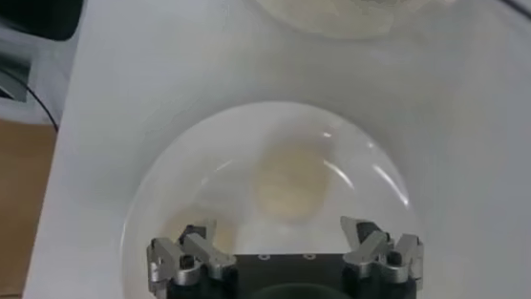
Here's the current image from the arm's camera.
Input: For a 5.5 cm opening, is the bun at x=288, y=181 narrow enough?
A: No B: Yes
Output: A: No
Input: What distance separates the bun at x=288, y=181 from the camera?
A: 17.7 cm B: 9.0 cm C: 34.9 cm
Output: C: 34.9 cm
